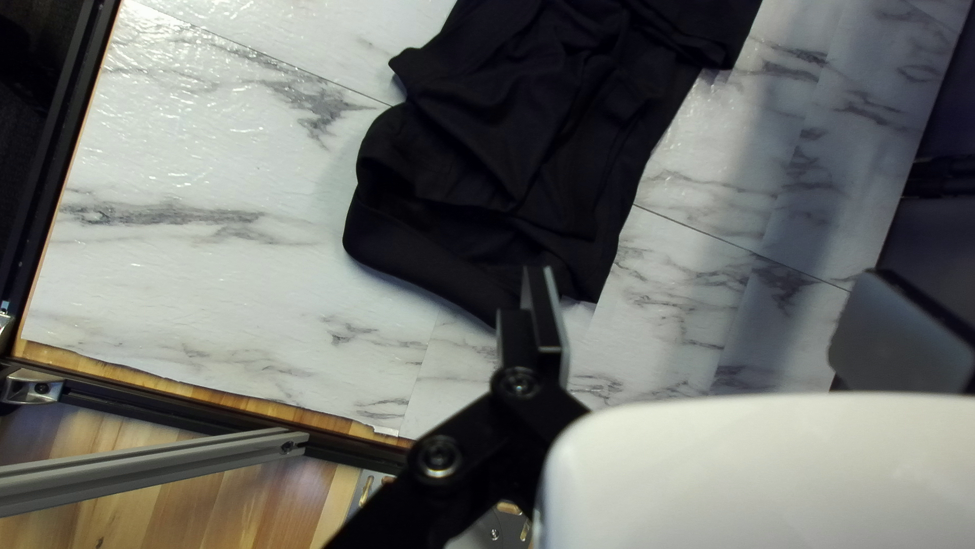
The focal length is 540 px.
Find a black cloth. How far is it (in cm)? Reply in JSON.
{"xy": [546, 83], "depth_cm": 45.3}
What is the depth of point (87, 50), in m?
0.40
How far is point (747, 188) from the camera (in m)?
0.56
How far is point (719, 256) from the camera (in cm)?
55.7
